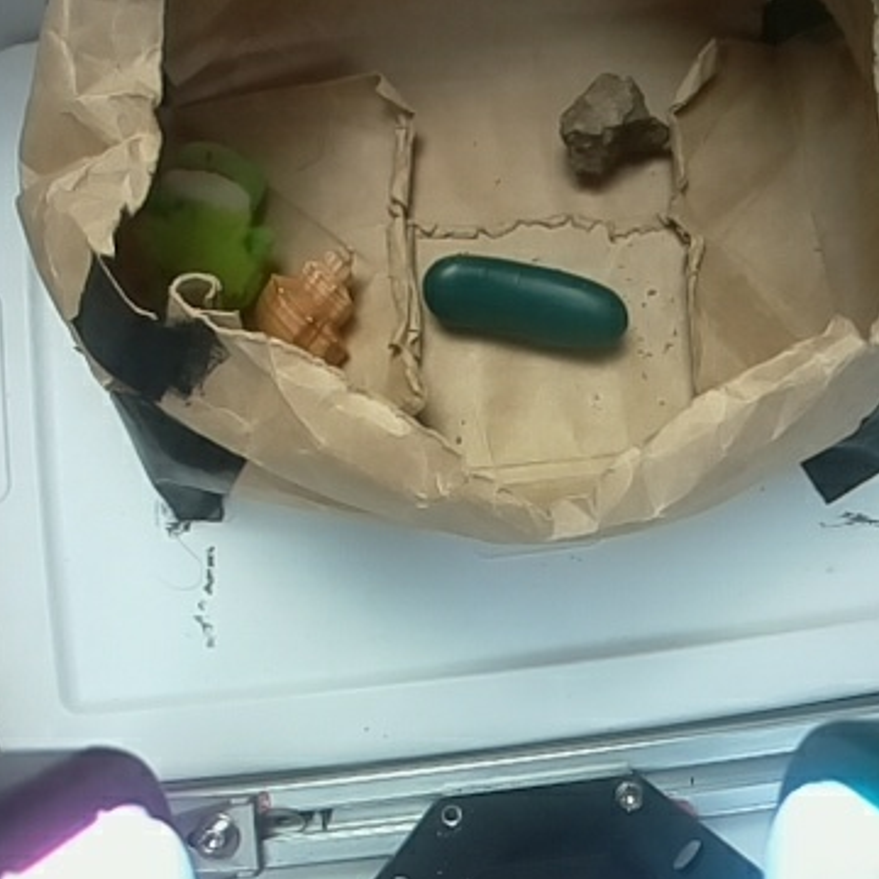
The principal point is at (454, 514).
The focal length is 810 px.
**Question:** position of the plastic pickle wrt camera, x right, y down, z forward, units millimeters?
**Answer:** 25, -75, 285

**Question:** Can you work out the 3D position of the orange-brown shell toy relative to the camera? Please use x right, y down, z forward and give the numbers in millimeters.
**Answer:** -51, -73, 278

